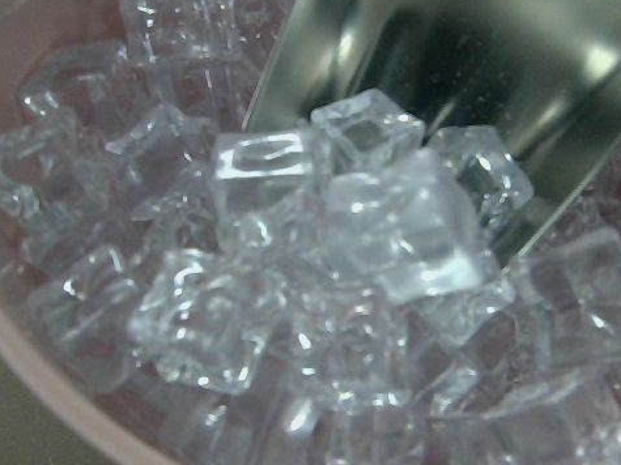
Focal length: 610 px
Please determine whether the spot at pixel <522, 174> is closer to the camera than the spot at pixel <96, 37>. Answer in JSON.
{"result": true}

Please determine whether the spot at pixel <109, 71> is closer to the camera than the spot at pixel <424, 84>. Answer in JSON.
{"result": false}

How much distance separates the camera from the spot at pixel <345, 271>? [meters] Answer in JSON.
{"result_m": 0.103}

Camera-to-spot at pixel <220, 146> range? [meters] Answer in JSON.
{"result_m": 0.114}

